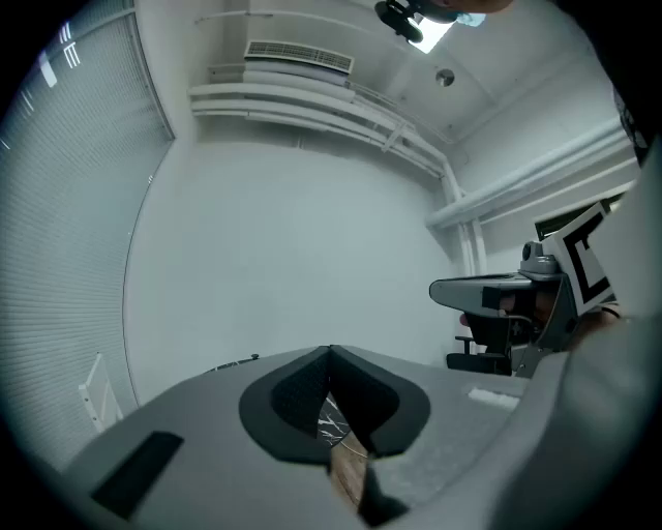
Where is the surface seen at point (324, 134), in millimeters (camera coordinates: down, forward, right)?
(-1547, 1529, -80)

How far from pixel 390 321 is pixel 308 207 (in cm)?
128.4

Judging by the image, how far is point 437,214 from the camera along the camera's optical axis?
1.639 meters

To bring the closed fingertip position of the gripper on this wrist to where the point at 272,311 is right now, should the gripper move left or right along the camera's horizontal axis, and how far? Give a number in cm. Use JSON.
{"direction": "left", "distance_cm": 43.0}

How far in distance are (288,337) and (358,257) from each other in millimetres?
883

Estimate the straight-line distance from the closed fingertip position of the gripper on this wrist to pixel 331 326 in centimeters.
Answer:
116.5

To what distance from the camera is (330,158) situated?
1.483 metres

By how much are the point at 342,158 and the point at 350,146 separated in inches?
11.21

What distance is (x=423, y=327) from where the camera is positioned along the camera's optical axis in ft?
4.952

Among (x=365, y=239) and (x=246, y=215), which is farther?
(x=365, y=239)

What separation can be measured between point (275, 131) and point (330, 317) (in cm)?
194.1

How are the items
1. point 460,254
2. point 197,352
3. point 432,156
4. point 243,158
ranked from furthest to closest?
point 460,254 → point 432,156 → point 243,158 → point 197,352

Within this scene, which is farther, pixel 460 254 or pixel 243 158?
pixel 460 254

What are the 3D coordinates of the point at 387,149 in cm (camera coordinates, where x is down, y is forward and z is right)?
(-126.3, 142.9, 61.6)

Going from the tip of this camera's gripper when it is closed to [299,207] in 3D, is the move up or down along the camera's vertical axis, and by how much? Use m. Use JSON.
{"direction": "up", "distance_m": 0.542}

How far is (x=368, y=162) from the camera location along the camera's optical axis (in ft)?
5.453

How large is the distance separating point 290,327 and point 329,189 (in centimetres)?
125.2

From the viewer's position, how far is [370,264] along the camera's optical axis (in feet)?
4.623

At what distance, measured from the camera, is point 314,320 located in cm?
115.7

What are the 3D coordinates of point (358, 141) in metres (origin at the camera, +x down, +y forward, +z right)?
(-1.591, 1.688, 0.352)

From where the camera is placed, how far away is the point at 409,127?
128.8 centimetres

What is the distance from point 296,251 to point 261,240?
0.282 meters

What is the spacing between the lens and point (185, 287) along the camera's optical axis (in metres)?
0.860

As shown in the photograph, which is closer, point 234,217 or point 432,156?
point 234,217

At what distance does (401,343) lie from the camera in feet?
4.547

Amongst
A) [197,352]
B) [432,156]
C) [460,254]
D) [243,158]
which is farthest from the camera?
[460,254]

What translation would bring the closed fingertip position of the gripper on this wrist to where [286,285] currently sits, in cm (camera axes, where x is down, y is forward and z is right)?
(9.9, 102.3, -34.3)
